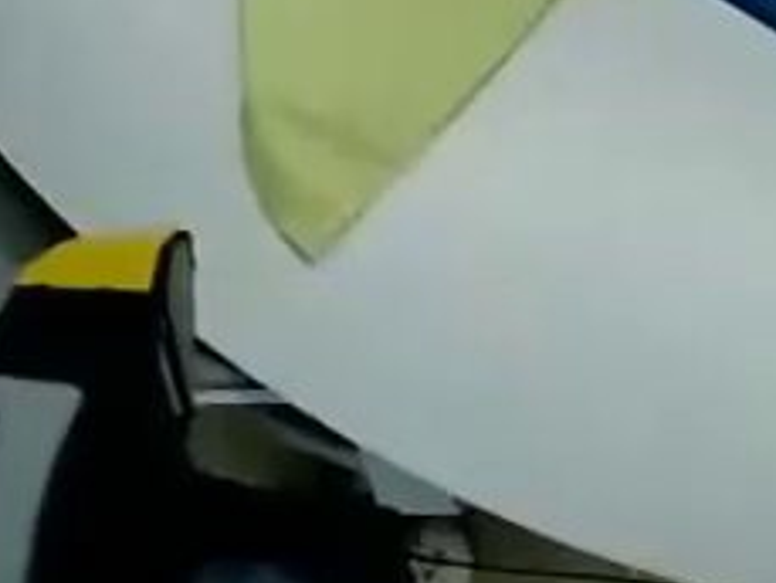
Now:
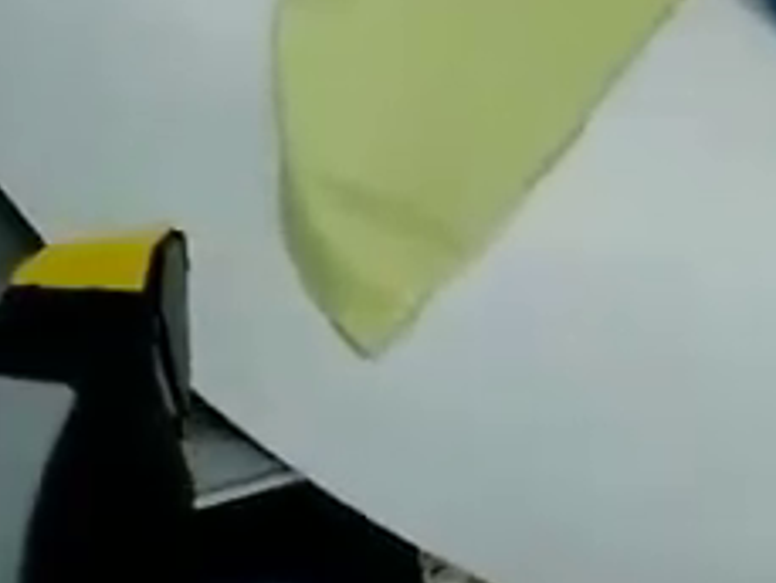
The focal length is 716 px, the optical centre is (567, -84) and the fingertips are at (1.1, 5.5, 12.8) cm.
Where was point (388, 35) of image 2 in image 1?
out of view
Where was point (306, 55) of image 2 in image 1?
[269, 17]
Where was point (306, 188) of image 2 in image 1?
[264, 120]
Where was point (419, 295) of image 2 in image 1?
[357, 206]
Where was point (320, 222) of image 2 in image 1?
[275, 148]
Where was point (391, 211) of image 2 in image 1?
[336, 136]
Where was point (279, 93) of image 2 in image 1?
[243, 44]
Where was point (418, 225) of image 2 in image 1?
[359, 146]
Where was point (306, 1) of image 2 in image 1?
out of view
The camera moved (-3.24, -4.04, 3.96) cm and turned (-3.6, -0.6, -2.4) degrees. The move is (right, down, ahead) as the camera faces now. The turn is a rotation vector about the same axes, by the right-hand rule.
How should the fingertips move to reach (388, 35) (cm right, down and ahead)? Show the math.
Match in image 1: out of view, so can't triangulate
Estimated depth: about 31.9 cm
Right of the camera: about -8.2 cm
Down from the camera: about 5.5 cm
Offset = (right, down, depth) - fingertips = (-8.2, 5.5, 31.9) - (1.1, 5.5, 12.8) = (-9.3, 0.0, 19.1) cm
Would closing now pinch that exact spot? no
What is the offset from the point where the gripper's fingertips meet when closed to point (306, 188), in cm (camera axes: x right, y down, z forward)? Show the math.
Match in image 1: (264, 120)
Lens distortion: significant, but it mostly cancels in the depth
Without the rotation = (264, 120) rotated by (3.6, 0.6, 2.4) degrees = (270, 59)
Shift in y = 59 - 188 = -129 px
Pixels from centre = 59 - (-84) = 143 px
Depth = (focal length * move down - pixels from centre * move ahead) / shift = (716 * (-4.04) - 143 * 3.96) / (-129) = (-2892.64 - 566.28) / (-129) = -3458.92 / (-129) = 26.8 cm
Right of the camera: about -10.8 cm
Down from the camera: about 11.3 cm
Offset = (right, down, depth) - fingertips = (-10.8, 11.3, 26.8) - (1.1, 5.5, 12.8) = (-11.9, 5.8, 14.0) cm
Would closing now pinch that exact spot? no
